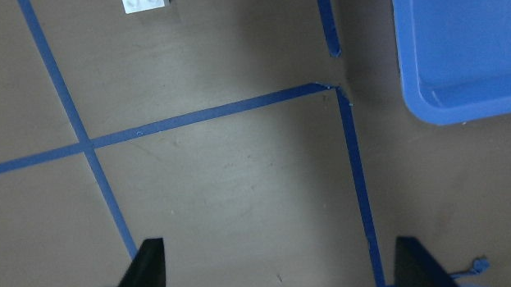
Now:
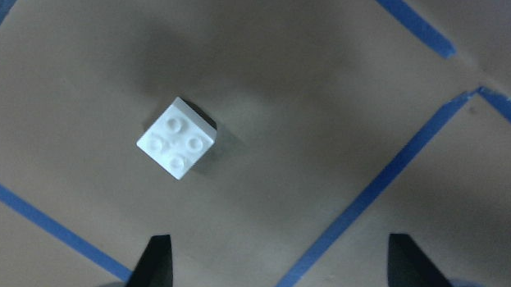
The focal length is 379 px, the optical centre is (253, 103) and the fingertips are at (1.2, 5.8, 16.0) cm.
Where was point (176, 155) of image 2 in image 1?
out of view
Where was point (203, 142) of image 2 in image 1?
[157, 1]
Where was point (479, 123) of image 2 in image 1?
[324, 107]
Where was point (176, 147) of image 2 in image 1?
out of view
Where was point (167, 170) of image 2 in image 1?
[123, 3]
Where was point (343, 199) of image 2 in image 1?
[218, 99]
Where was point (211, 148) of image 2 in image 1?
[159, 8]
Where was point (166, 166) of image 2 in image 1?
[124, 0]
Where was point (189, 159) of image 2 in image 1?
[141, 5]
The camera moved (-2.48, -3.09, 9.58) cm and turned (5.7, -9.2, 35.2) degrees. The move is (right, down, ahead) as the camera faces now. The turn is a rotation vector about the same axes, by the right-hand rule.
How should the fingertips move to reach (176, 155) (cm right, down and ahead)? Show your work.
Same point in image 1: out of view, so can't triangulate
Estimated depth ~ 21.8 cm
Right of the camera = (x - centre x) * depth / focal length = (176 - 253) * 21.8 / 379 = -4.4 cm
Down from the camera = (y - centre y) * depth / focal length = (155 - 103) * 21.8 / 379 = 3.0 cm
From the fingertips = (right, down, depth) - fingertips = (-4.4, 3.0, 21.8) - (1.2, 5.8, 16.0) = (-5.6, -2.8, 5.8) cm
Between the fingers? no
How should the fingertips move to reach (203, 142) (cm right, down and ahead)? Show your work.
Same point in image 1: (157, 1)
Lens distortion: small
Without the rotation = (157, 1) rotated by (-5.7, 9.2, -35.2) degrees = (189, 93)
Disparity in y = 93 - 142 = -49 px
Pixels from centre = 93 - 103 = -10 px
Depth = (focal length * move down - pixels from centre * move ahead) / disparity = (379 * (-3.09) - (-10) * 9.58) / (-49) = (-1171.11 - (-95.8)) / (-49) = -1075.31 / (-49) = 21.9 cm
Right of the camera = (x - centre x) * depth / focal length = (203 - 253) * 21.9 / 379 = -2.9 cm
Down from the camera = (y - centre y) * depth / focal length = (142 - 103) * 21.9 / 379 = 2.3 cm
From the fingertips = (right, down, depth) - fingertips = (-2.9, 2.3, 21.9) - (1.2, 5.8, 16.0) = (-4.1, -3.5, 5.9) cm
Between the fingers? no
